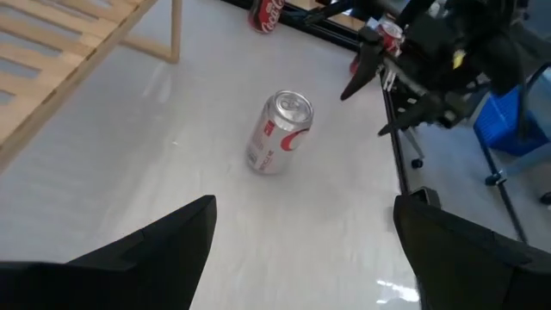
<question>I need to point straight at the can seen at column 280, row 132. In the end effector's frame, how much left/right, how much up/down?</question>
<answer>left: 0.8 cm, down: 3.3 cm</answer>
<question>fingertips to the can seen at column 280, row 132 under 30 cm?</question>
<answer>yes</answer>
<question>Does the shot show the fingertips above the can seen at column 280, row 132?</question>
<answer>no</answer>
